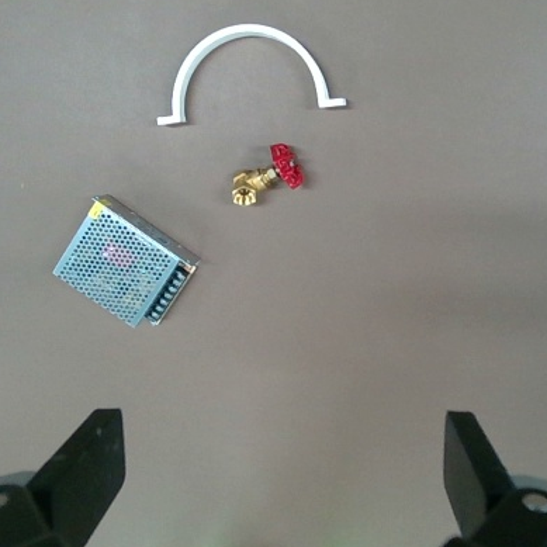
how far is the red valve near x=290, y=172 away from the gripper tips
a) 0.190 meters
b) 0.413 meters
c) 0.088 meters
b
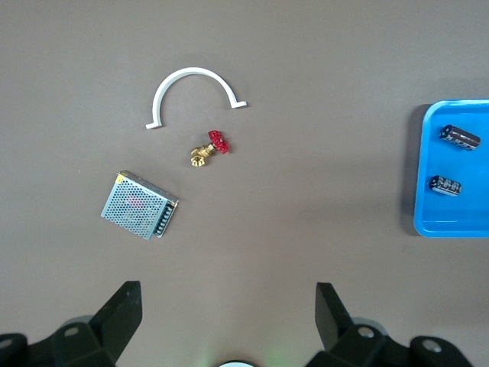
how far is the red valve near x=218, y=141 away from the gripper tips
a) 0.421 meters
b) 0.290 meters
a
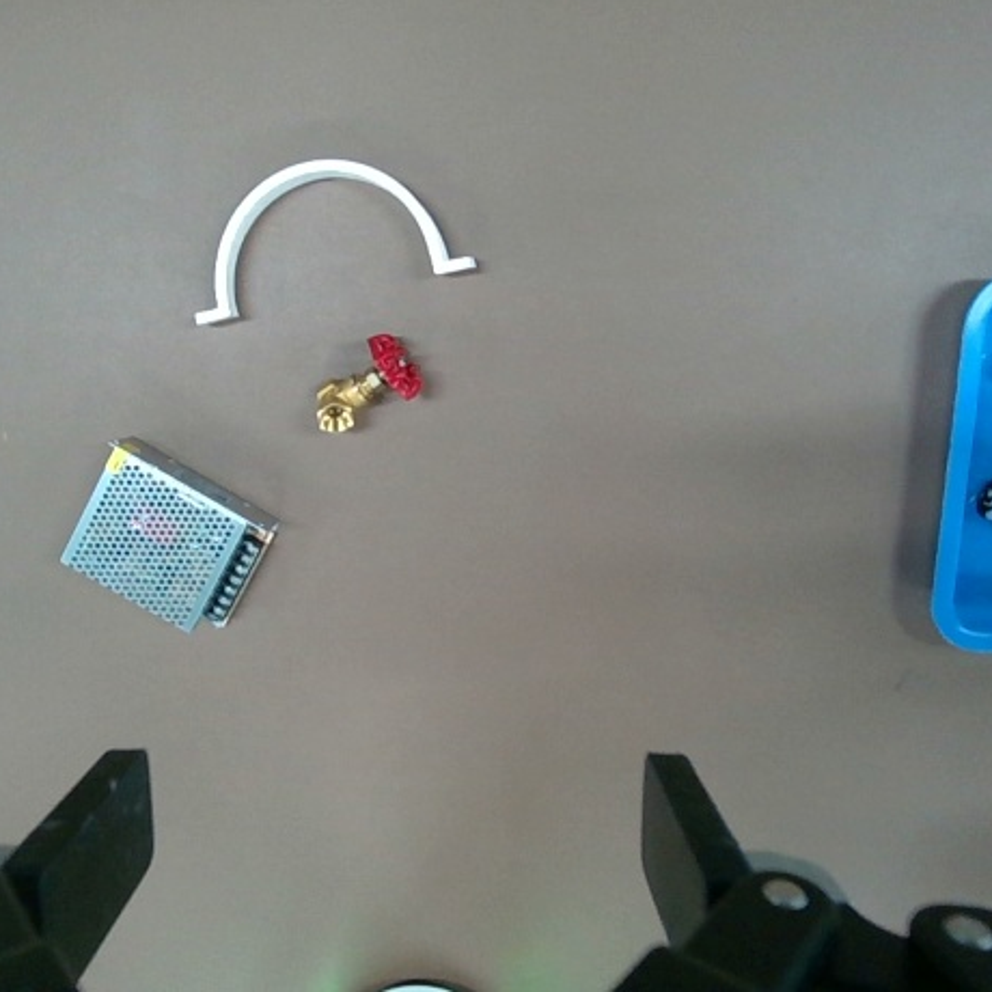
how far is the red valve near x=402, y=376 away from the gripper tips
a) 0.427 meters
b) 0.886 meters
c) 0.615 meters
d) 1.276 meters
a
